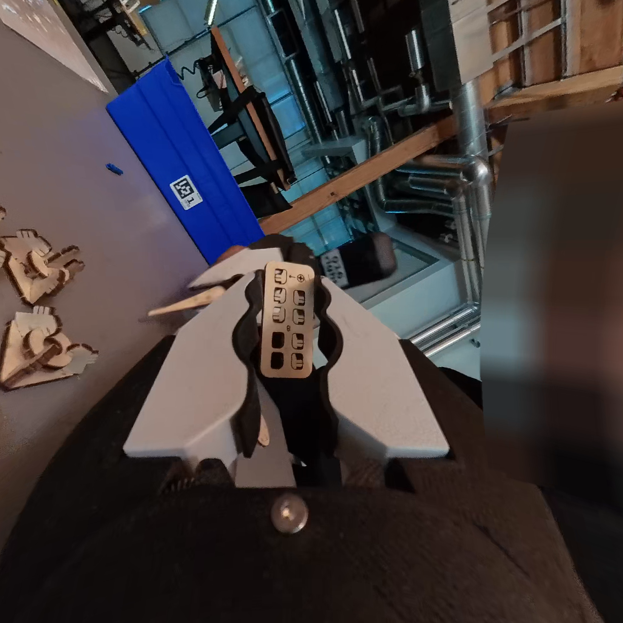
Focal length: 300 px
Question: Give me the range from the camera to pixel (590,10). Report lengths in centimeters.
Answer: approximately 210 cm

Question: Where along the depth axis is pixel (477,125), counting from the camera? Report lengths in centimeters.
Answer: approximately 251 cm

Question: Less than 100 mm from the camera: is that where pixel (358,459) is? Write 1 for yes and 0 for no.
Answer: 1

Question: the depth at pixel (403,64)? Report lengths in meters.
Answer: approximately 3.36 m

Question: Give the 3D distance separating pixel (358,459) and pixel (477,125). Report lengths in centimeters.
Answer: approximately 317 cm

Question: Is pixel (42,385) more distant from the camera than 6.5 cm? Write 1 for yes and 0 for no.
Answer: 1

